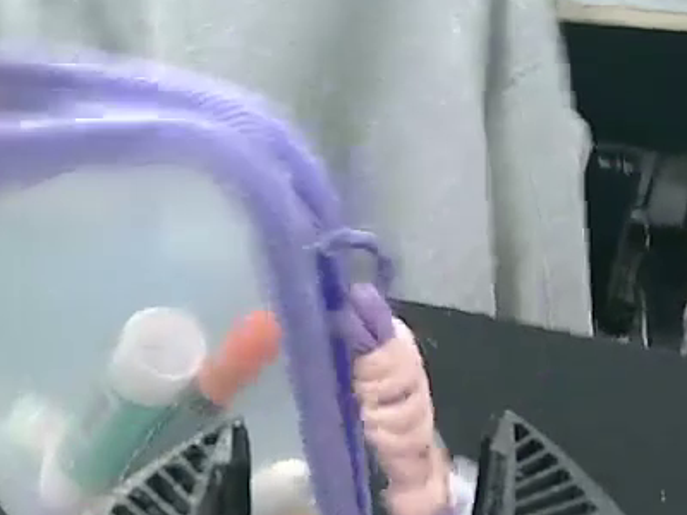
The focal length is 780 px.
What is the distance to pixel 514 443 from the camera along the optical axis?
4.56 inches

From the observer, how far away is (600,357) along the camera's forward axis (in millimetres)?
409

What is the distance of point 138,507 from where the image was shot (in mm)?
105

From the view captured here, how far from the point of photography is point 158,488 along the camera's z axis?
4.32 inches

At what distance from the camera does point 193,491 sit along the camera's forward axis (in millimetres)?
110
